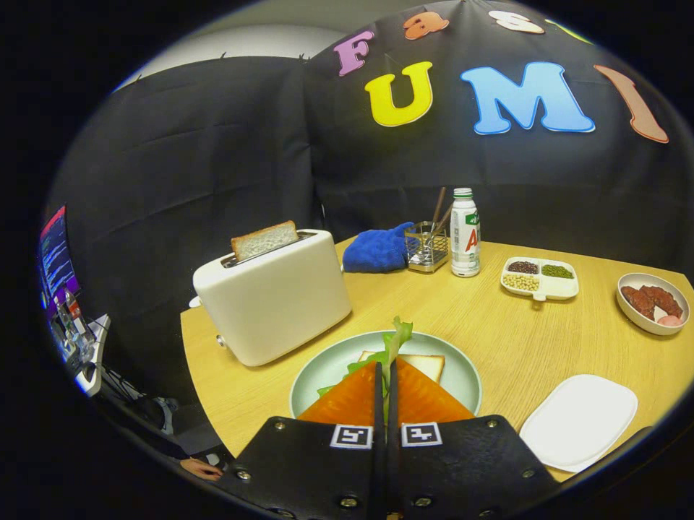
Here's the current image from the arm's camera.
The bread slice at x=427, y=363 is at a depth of 0.234m.
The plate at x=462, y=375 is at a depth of 0.206m.
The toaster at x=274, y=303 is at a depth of 0.303m.
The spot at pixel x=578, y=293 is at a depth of 0.282m.
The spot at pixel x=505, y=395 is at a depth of 0.170m.
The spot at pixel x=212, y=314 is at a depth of 0.260m.
